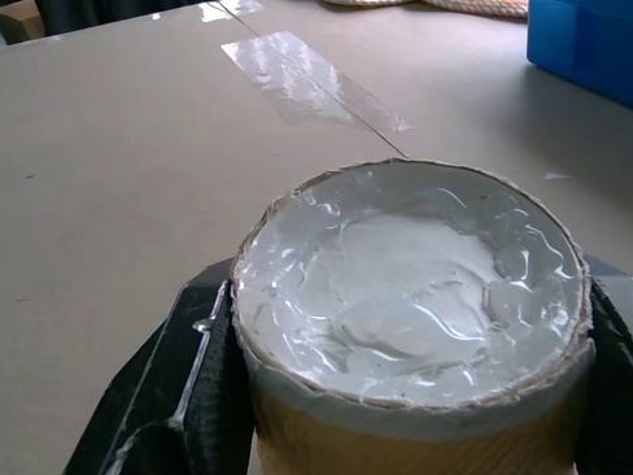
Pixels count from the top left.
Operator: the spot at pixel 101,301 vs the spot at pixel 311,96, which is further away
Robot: the spot at pixel 311,96
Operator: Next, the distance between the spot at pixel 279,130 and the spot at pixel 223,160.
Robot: 3.9 cm
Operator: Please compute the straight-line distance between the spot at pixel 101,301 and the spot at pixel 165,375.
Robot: 15.5 cm
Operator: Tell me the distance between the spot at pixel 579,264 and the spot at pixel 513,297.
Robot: 1.1 cm
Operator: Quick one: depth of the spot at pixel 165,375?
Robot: 6.5 cm
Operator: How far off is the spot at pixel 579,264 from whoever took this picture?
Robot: 7.2 cm
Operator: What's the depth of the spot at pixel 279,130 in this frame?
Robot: 29.0 cm
